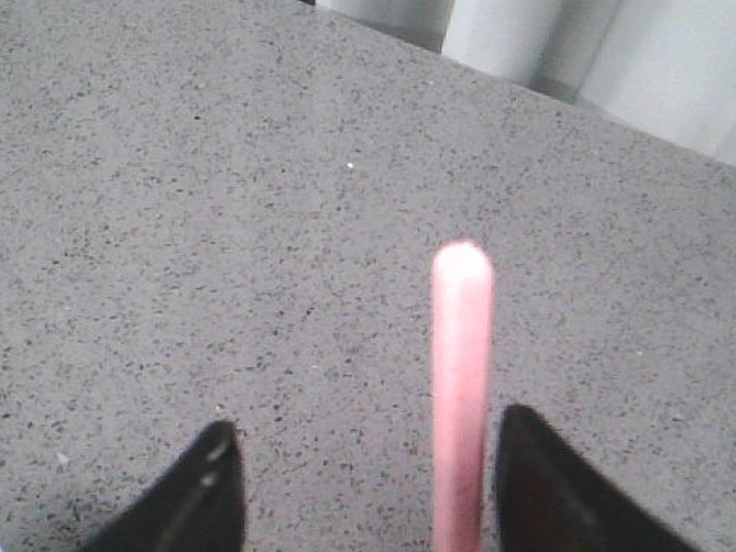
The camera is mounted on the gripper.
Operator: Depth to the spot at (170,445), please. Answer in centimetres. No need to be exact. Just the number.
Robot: 29
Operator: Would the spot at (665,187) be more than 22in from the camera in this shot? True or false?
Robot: False.
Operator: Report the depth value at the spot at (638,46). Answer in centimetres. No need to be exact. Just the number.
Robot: 40
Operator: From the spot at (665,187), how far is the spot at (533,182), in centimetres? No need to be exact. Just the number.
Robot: 7
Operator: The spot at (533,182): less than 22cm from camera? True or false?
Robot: False.
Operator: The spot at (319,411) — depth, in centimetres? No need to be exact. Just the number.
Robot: 30
